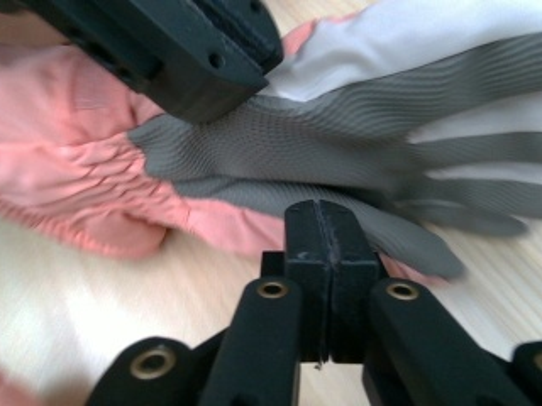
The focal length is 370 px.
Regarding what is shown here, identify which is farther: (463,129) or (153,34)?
(463,129)

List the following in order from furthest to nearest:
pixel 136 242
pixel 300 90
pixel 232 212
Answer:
pixel 136 242, pixel 232 212, pixel 300 90

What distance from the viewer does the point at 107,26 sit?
6.9cm

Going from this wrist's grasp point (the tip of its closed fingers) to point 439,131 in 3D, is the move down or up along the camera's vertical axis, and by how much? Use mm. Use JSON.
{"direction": "up", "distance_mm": 26}

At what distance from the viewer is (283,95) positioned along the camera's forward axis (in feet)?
0.301

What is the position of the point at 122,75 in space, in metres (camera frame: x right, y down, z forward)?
(-0.031, -0.027, 0.079)

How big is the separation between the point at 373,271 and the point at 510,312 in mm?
114

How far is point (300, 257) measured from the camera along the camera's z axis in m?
0.076

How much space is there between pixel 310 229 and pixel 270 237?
0.045 meters

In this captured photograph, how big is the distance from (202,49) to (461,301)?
0.143 m

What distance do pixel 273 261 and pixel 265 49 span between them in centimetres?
4.9

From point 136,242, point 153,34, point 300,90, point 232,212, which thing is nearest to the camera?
point 153,34

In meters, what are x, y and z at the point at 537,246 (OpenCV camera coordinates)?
(0.119, 0.019, 0.160)

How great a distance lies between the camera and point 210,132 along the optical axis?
10.4 cm

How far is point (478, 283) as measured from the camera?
0.508 feet

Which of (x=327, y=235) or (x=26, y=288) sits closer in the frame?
(x=327, y=235)

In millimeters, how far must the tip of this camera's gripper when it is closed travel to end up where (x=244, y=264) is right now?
61

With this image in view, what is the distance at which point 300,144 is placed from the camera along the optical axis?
0.340ft

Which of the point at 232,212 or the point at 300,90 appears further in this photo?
the point at 232,212

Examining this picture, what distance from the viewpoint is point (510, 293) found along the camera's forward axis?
0.152 m

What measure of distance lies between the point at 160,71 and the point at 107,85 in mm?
41

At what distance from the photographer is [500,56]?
0.247 ft

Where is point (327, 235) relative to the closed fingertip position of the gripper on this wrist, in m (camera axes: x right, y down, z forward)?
(0.002, 0.001, -0.027)

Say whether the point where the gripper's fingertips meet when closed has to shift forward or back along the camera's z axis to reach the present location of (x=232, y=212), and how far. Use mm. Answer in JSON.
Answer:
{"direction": "forward", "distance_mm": 24}

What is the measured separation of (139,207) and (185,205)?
1.7cm

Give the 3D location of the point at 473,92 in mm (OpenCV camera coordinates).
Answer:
(47, -26, 83)

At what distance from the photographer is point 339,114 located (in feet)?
0.297
